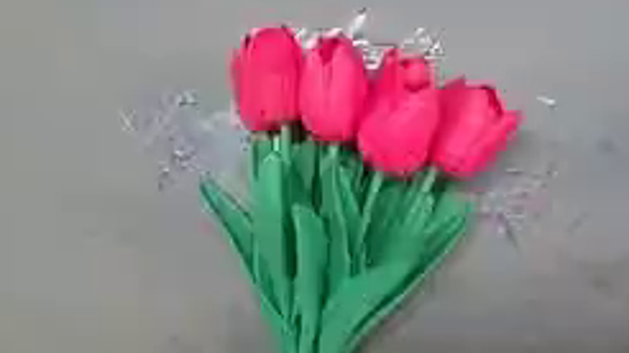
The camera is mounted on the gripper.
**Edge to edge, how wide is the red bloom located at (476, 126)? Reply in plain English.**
Side to side, the width of the red bloom located at (476, 126) is about 1.4 inches.

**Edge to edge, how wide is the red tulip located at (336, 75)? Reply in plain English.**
Side to side, the width of the red tulip located at (336, 75) is about 1.3 inches.

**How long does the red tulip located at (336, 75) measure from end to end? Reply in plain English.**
The length of the red tulip located at (336, 75) is about 2.1 inches.

